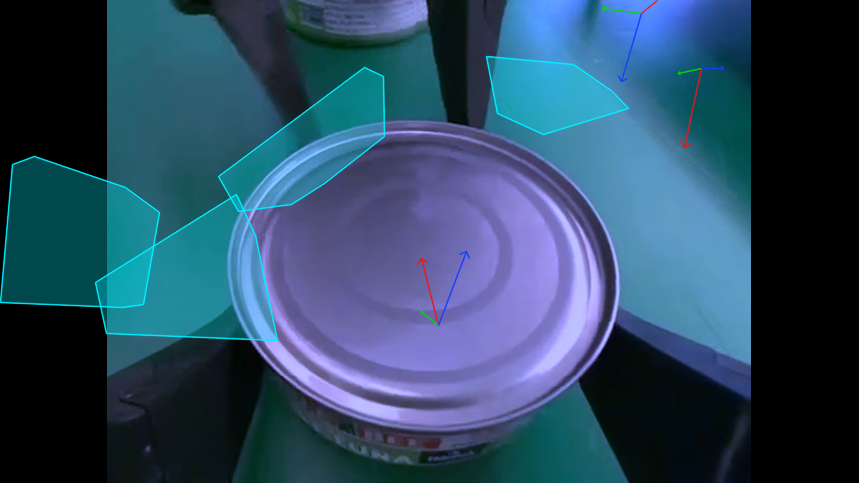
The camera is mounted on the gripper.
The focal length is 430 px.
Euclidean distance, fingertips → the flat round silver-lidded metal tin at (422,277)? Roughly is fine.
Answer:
Close to 1 inch.
